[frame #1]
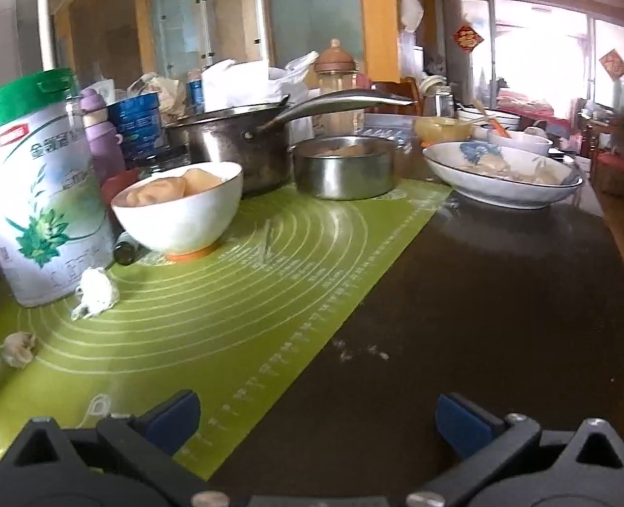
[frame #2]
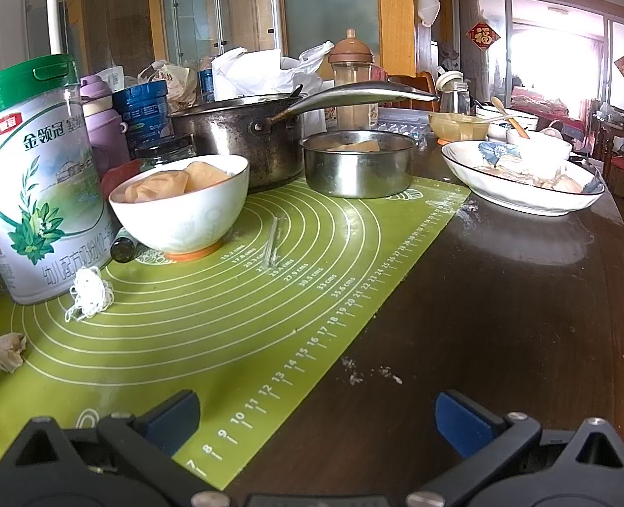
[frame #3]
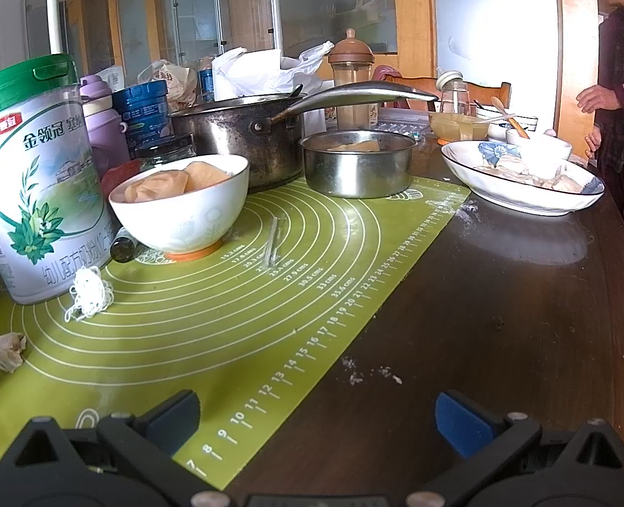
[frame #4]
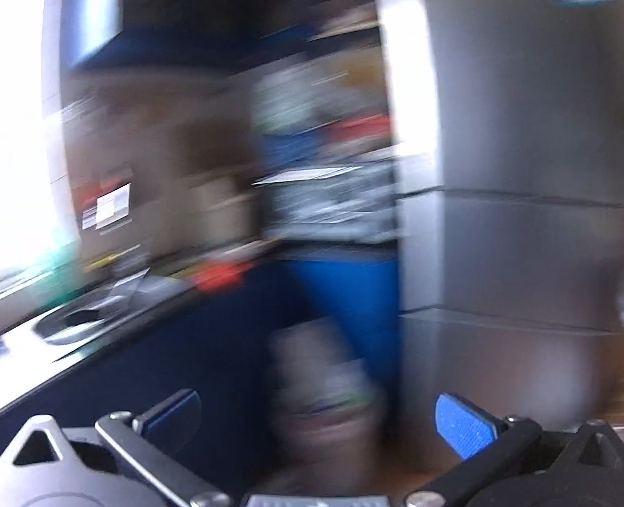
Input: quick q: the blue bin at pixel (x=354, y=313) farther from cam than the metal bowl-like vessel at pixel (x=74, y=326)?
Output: yes
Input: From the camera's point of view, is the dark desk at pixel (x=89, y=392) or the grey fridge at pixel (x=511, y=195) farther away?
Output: grey fridge
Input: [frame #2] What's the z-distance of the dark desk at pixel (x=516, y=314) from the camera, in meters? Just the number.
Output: 0.238
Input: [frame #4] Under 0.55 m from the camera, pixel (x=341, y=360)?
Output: no
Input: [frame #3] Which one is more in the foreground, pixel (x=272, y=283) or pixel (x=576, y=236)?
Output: pixel (x=272, y=283)
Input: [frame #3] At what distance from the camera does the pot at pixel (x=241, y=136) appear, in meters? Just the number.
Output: 0.428
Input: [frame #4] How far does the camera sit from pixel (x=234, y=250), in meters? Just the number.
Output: 1.373
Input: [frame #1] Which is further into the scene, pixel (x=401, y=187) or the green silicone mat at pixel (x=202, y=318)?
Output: pixel (x=401, y=187)
